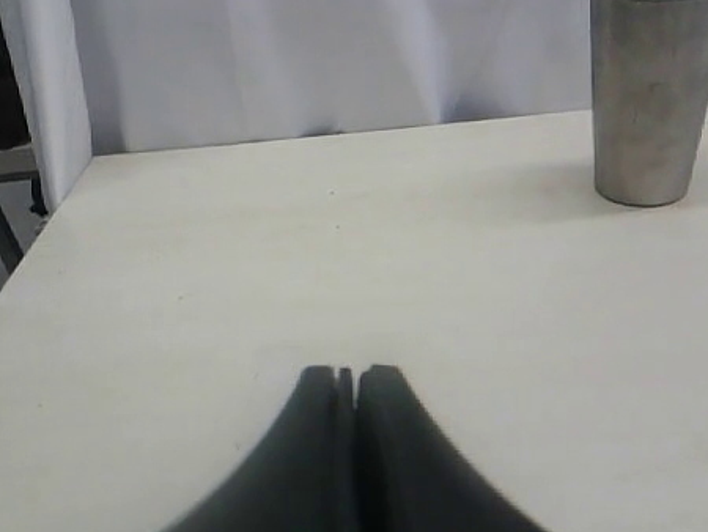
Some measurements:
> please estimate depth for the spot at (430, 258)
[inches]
~19.6 in.
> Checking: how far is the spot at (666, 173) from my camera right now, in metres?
~0.506 m.
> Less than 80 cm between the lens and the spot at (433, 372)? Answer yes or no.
Yes.
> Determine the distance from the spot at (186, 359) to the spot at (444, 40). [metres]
~0.361 m.
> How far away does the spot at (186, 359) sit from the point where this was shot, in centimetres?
~44.2 cm.
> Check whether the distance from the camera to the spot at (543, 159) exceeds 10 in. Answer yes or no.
Yes.
